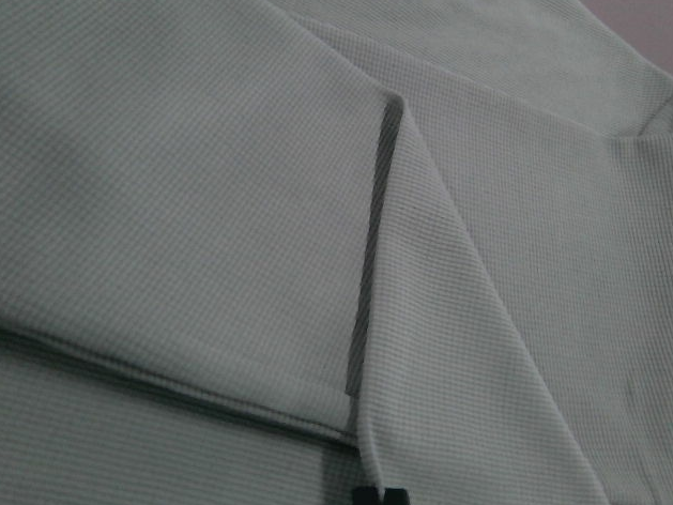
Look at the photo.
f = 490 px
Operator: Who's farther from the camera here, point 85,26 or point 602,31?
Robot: Point 602,31 is the more distant one.
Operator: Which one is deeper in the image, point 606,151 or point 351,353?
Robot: I'd go with point 606,151.
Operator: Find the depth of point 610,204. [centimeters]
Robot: 25 cm from the camera.
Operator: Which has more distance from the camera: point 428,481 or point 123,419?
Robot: I'd go with point 428,481.
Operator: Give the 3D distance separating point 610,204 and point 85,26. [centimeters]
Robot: approx 25 cm
